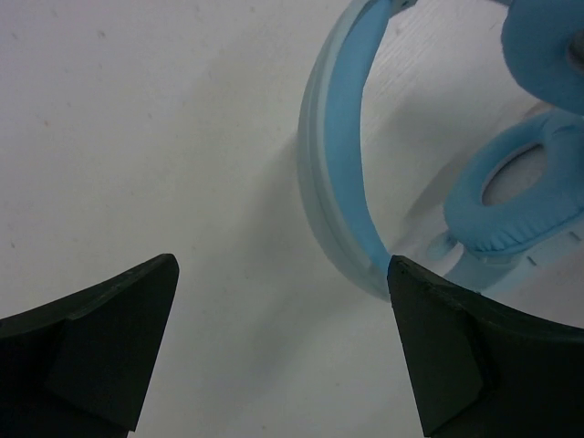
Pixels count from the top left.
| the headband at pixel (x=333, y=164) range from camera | 155 millimetres |
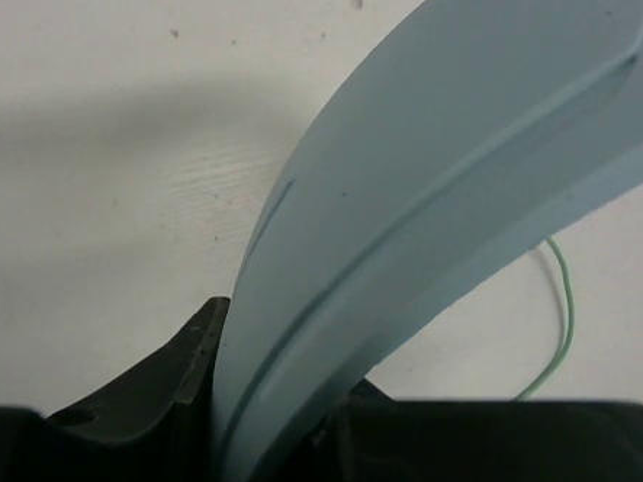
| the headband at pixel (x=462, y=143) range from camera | 62 millimetres |
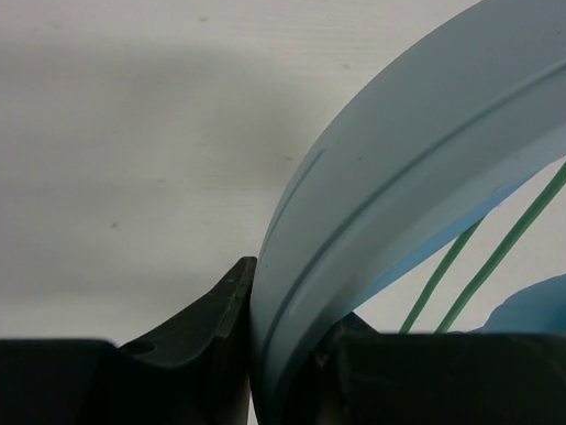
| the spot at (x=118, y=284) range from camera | 288 millimetres |
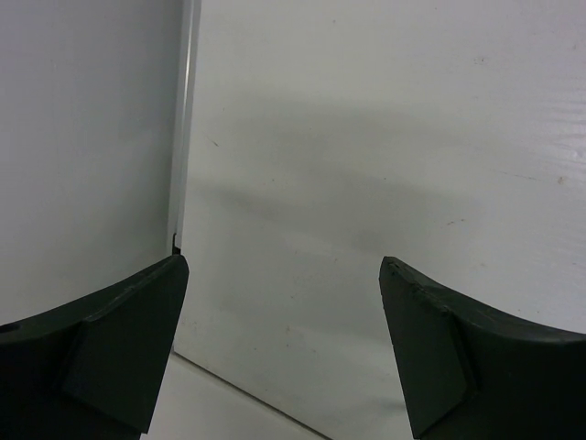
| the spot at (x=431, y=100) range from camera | 167 millimetres |
